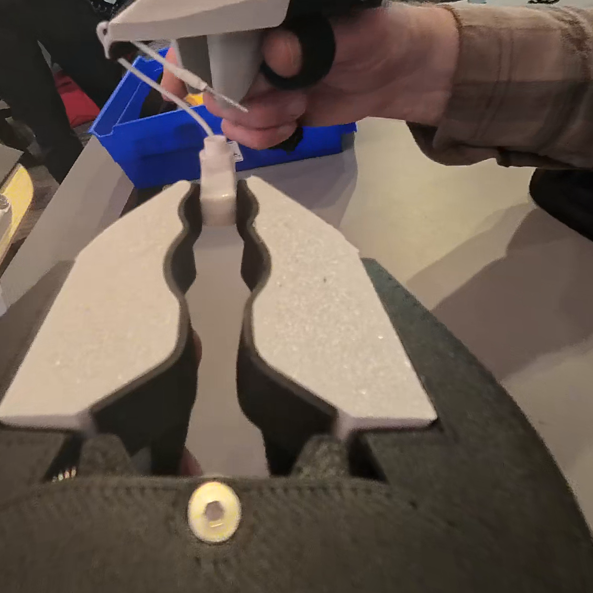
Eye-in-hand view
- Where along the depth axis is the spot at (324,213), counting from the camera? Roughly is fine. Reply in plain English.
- The spot at (324,213) has a depth from the camera of 17 inches.
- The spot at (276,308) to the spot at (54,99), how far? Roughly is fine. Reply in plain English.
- Measured in 3D, the distance from the spot at (276,308) to the spot at (54,99) is 59 inches.
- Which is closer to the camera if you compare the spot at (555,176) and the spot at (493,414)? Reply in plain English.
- Checking the spot at (555,176) against the spot at (493,414), the one with less depth is the spot at (493,414).
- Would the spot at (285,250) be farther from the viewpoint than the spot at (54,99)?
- Nope.
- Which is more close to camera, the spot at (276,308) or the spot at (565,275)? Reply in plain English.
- Depth-wise, of the spot at (276,308) and the spot at (565,275), the nearer is the spot at (276,308).
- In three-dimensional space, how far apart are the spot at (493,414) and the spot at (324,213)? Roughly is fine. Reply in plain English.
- A straight line from the spot at (493,414) to the spot at (324,213) would be 14 inches long.
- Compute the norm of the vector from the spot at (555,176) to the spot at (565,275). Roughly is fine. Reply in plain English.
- distance from the spot at (555,176) to the spot at (565,275) is roughly 4 inches
